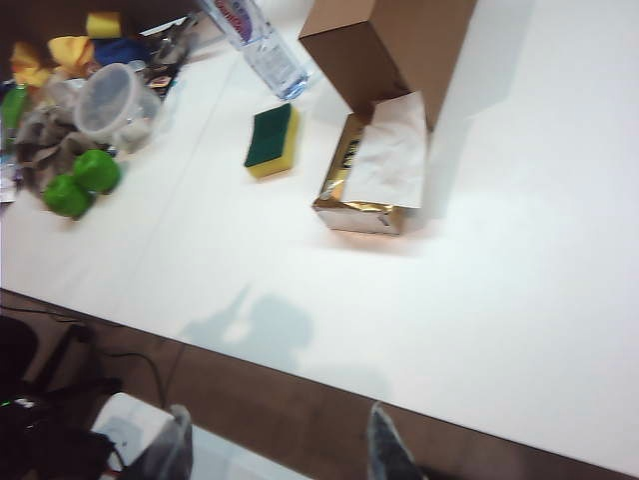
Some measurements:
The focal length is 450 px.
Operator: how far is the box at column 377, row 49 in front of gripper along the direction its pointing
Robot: About 429 mm along the axis.
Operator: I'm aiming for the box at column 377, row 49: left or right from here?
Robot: I'm going with right.
